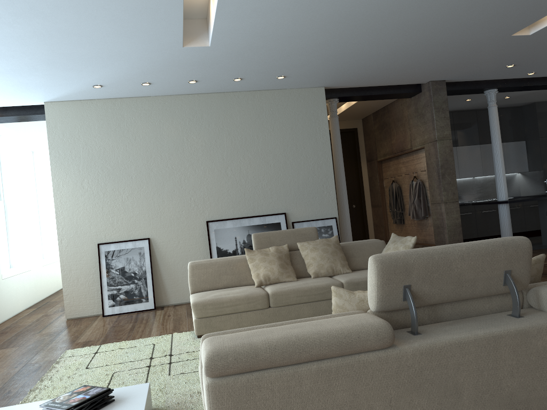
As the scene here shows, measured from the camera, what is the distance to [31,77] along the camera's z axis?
544 centimetres

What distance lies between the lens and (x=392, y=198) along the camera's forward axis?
9434 mm

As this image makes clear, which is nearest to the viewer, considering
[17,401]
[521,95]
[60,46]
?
[17,401]

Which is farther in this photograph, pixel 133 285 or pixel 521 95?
pixel 521 95

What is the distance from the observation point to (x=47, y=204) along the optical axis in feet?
33.6

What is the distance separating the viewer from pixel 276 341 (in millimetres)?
1798

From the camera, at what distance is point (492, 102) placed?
327 inches

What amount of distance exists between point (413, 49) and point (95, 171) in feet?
14.8

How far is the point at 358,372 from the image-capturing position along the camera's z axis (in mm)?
1833

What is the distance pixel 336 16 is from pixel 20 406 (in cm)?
411

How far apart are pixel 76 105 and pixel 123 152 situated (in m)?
0.90

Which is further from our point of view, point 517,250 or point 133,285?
point 133,285

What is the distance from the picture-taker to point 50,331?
5.81 meters

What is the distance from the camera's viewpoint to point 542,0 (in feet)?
15.6

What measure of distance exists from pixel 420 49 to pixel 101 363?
5.03 meters

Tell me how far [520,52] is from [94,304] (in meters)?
6.81

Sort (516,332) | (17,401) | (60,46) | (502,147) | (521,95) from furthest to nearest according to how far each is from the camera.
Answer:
1. (502,147)
2. (521,95)
3. (60,46)
4. (17,401)
5. (516,332)

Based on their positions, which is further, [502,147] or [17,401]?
[502,147]

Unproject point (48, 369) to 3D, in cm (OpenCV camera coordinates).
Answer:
(-197, 145, 417)

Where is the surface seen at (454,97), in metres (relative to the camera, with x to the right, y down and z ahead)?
(3.51, -2.08, 9.16)

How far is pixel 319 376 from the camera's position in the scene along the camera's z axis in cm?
180

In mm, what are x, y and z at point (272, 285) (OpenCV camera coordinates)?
(-9, 862, 5044)

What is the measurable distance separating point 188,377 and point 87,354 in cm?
149
